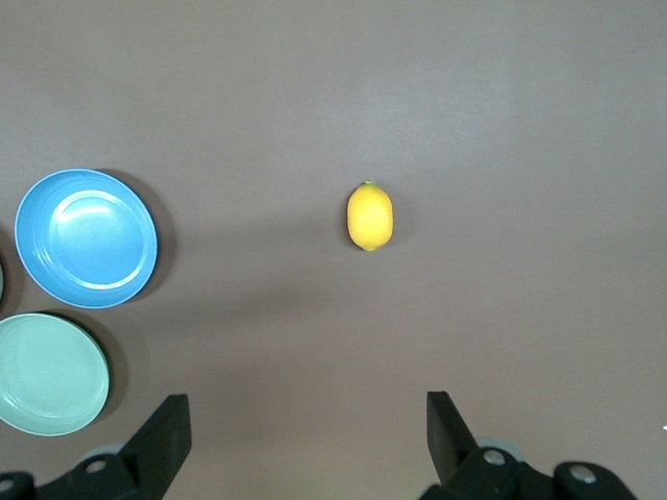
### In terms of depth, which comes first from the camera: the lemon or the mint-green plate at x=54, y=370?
The lemon.

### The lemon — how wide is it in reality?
2.2 in.

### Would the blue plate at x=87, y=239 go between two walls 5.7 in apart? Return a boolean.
False

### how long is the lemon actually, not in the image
3.6 in.

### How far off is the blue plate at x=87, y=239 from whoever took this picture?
22.4 in.

